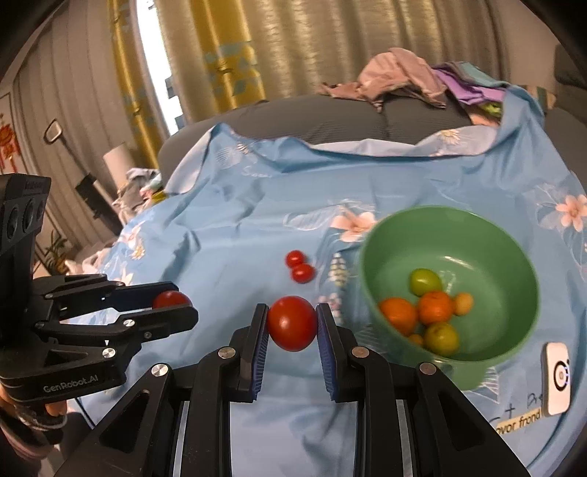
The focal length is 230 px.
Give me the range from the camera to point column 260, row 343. Around 87 mm.
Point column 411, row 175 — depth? 449 mm.
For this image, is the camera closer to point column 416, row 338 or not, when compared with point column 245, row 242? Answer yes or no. yes
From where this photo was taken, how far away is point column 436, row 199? The camera is 368 mm from point column 436, row 199.
